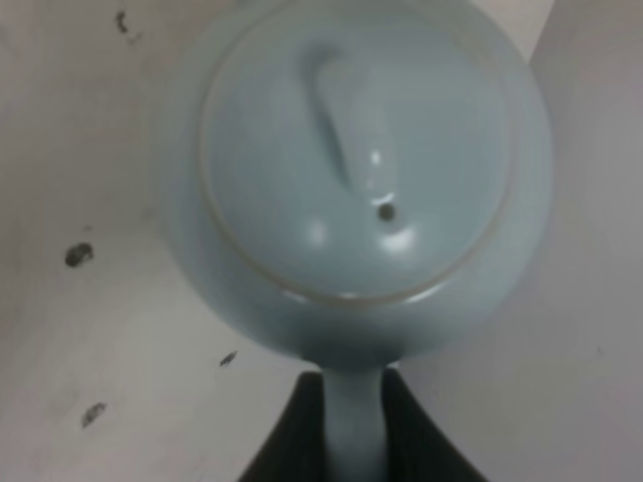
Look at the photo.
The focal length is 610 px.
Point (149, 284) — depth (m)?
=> 0.241 metres
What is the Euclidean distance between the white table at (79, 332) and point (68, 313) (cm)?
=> 1.1 centimetres
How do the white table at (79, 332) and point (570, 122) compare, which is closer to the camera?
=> The white table at (79, 332)
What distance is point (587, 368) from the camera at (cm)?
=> 42.1 centimetres
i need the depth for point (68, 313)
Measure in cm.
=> 21.9 centimetres
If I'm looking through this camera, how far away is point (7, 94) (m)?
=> 0.166 metres
